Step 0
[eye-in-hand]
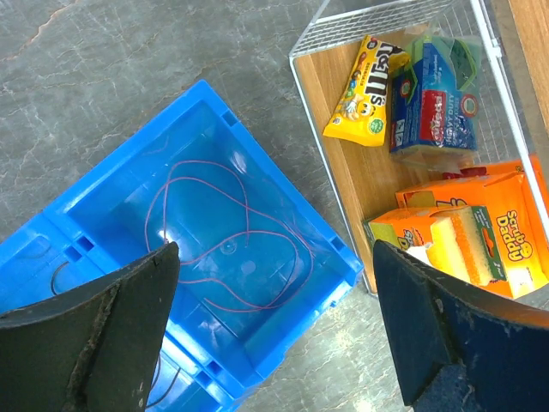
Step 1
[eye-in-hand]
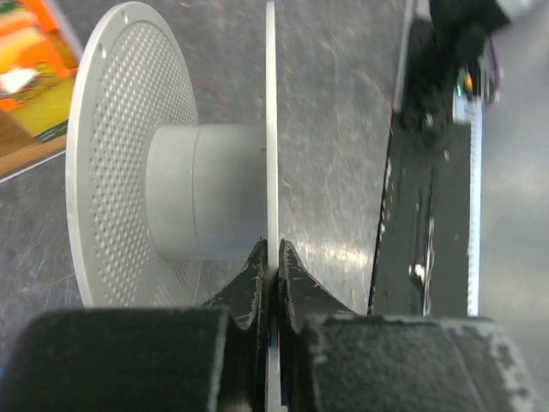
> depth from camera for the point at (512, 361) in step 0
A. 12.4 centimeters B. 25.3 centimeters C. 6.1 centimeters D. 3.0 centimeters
C.
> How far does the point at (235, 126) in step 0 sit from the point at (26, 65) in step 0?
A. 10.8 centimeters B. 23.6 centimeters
B.
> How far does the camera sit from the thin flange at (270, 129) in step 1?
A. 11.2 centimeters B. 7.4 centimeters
A.
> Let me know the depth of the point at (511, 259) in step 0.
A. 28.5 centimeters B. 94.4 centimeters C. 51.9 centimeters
A.
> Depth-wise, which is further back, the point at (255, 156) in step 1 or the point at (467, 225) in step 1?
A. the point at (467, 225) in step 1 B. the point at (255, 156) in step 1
A.
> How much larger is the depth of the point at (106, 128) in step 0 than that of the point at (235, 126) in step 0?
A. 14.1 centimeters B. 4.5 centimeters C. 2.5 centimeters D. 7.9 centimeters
D.
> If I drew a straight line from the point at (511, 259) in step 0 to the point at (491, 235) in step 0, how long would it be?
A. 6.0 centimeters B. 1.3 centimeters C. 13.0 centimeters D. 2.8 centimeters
D.
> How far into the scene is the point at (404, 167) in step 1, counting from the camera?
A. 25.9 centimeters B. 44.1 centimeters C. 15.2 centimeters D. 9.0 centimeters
B.
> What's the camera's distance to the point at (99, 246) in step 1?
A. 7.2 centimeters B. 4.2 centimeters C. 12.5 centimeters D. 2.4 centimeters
C.
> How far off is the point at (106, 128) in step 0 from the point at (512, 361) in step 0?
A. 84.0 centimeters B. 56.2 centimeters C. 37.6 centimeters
C.
